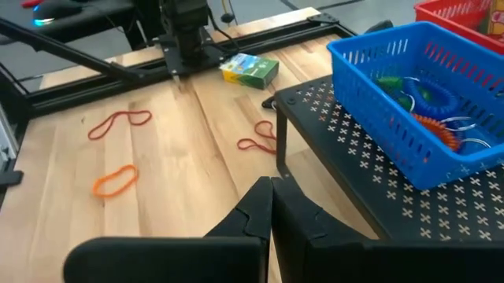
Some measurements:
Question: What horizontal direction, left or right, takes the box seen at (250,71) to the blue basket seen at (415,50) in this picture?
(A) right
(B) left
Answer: (A) right

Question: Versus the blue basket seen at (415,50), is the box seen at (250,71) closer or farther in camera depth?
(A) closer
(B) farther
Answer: (B) farther

